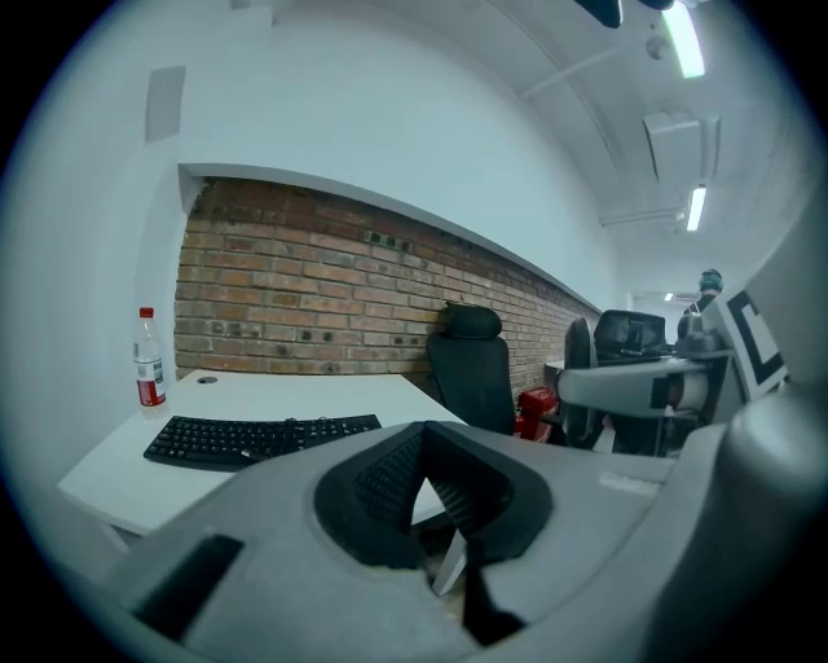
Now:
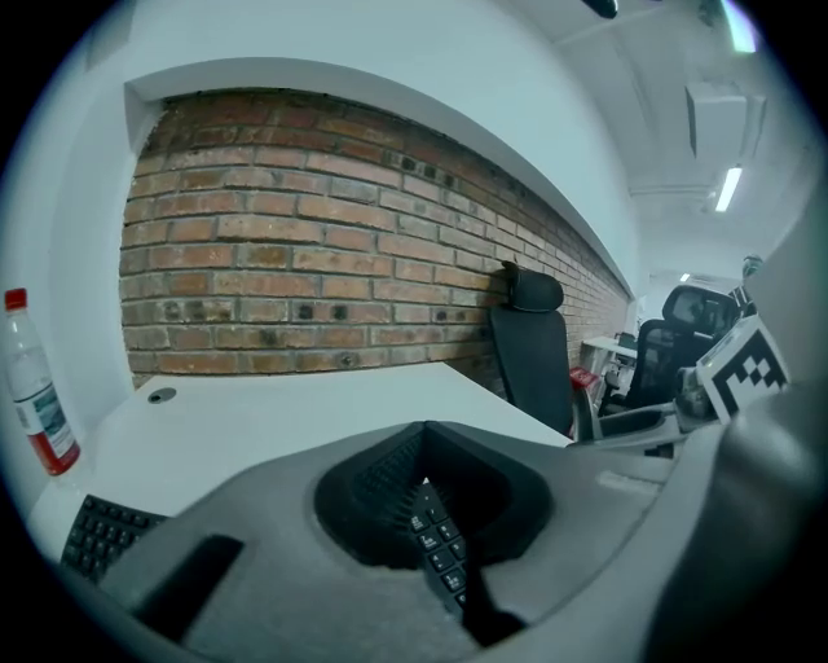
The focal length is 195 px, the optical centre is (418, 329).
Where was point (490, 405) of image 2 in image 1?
[418, 398]
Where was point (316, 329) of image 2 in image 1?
[312, 346]
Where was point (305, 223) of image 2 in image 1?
[308, 280]
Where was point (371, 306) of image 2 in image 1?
[348, 333]
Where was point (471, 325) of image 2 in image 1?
[423, 348]
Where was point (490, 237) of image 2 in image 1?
[438, 284]
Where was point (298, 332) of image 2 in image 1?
[300, 347]
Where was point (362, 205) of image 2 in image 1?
[344, 268]
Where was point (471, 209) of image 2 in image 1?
[422, 264]
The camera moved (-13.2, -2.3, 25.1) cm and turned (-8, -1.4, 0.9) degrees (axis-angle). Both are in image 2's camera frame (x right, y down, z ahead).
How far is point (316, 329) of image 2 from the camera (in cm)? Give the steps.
Same point in image 1: (312, 346)
Lens distortion: small
With the camera's turn undone = (312, 346) rotated by (8, 1.4, -0.9) degrees = (318, 320)
Disparity in y = 320 - 329 = -9 px, too small to triangulate
Depth by eye ~ 42.0 cm
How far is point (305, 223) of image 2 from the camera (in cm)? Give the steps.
Same point in image 1: (308, 280)
Lens distortion: too large to triangulate
Depth by eye ~ 36.2 cm
